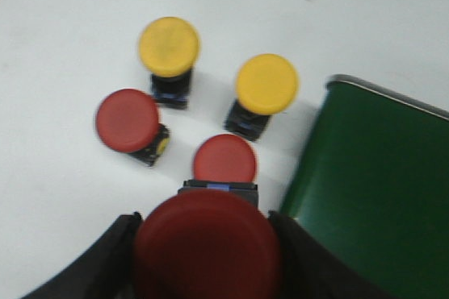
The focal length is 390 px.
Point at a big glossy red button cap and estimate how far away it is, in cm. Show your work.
Position in the image: (207, 276)
Edges: (133, 268), (280, 268)
Span in the image = 280 - 133 = 147 px
Physical span ≈ 3.7 cm
Distance from the camera = focal length * physical span / span in the image = 390 * 3.7 / 147 = 9.8 cm
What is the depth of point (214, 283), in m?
0.098
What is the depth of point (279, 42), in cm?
32.3
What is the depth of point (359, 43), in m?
0.324
